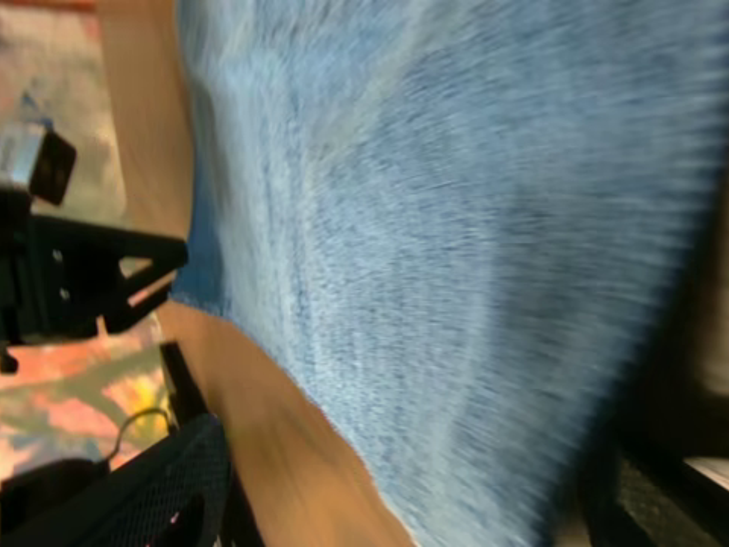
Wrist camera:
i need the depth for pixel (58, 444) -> About 1380 mm from the camera.
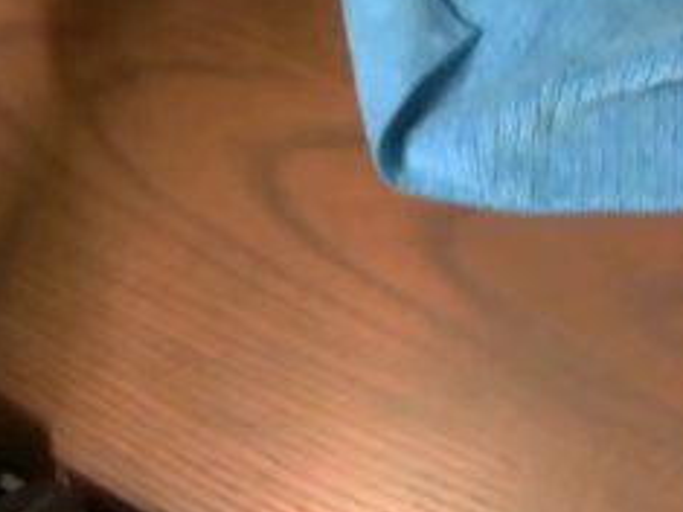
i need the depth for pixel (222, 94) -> About 471 mm from the camera.
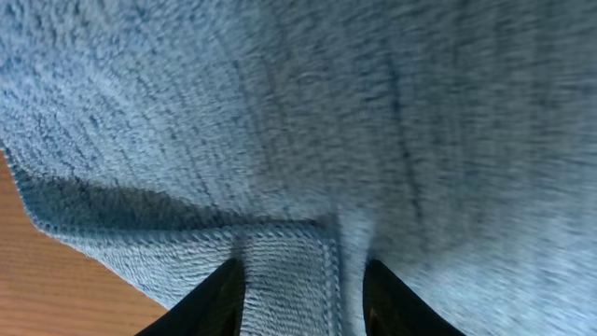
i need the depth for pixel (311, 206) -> About 87 mm from the camera.
